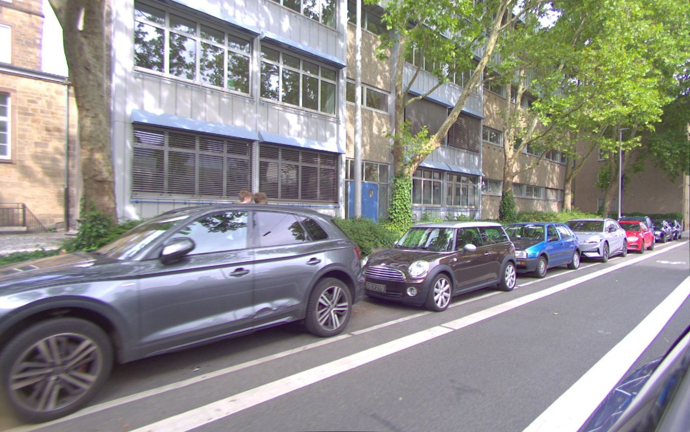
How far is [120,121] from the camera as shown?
10593 mm

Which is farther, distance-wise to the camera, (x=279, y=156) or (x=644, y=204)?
(x=644, y=204)

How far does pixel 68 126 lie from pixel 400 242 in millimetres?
19347

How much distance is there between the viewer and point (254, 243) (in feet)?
13.0

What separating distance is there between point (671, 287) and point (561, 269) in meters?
2.74

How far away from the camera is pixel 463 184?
25.7m

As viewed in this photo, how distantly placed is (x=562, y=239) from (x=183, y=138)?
1265 cm

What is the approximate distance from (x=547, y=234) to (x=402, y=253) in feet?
18.6

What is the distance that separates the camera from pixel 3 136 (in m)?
16.9

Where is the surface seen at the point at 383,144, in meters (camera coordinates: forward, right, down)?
(18.91, 2.27, -3.45)

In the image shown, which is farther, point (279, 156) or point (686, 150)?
point (686, 150)

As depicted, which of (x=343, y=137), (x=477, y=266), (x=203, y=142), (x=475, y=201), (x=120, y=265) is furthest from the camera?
(x=475, y=201)

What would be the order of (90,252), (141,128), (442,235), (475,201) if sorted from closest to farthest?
(90,252), (442,235), (141,128), (475,201)

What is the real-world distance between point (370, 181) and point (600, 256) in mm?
10049

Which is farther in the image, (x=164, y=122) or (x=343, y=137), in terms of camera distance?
(x=343, y=137)

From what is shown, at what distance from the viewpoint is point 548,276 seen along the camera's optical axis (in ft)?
29.9

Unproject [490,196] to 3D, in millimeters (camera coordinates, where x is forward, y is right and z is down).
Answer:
(26641, 11181, -1078)

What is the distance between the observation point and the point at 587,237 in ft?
40.5

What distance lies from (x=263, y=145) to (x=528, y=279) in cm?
1035

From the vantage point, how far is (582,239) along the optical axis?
1239cm

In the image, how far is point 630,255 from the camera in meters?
14.4

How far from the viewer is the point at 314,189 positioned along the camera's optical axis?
49.6 feet

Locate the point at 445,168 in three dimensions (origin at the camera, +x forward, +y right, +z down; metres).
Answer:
(21.25, 6.24, -2.48)
